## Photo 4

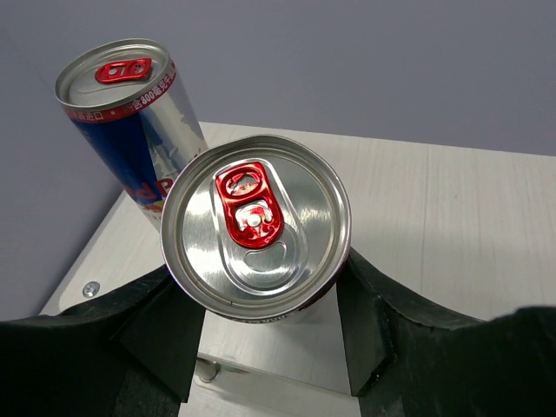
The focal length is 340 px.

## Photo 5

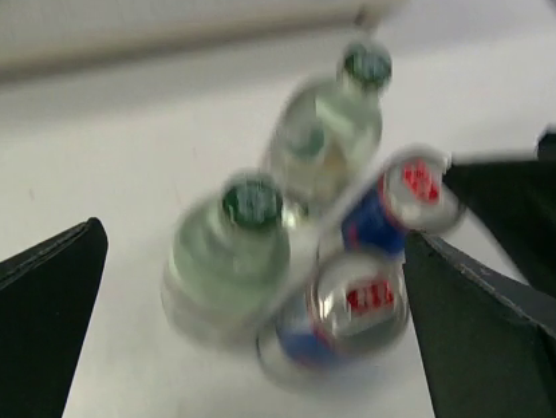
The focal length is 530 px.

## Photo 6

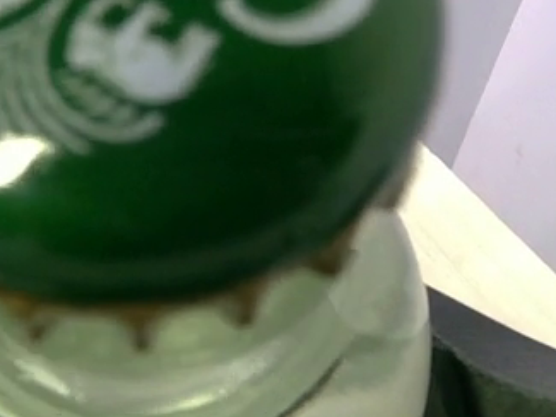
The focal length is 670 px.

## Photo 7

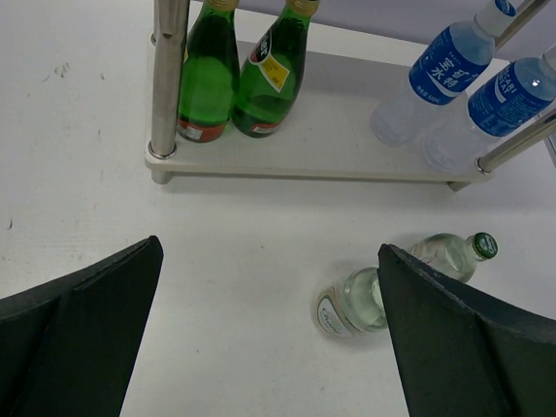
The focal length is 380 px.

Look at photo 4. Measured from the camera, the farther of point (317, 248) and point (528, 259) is point (528, 259).
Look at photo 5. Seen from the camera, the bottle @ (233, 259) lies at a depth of 25.1cm.
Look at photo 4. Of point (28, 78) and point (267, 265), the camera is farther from point (28, 78).
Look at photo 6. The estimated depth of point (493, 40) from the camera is 64.8cm.
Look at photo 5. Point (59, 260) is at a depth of 12.0cm.
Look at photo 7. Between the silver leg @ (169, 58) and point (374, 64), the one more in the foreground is the silver leg @ (169, 58).
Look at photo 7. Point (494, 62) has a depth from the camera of 80.0cm.
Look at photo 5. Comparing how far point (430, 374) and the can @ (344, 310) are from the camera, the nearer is point (430, 374).
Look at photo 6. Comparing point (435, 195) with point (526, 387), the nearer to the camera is point (526, 387).
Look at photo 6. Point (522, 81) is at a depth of 65.7cm.
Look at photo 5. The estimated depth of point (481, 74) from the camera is 54.2cm.
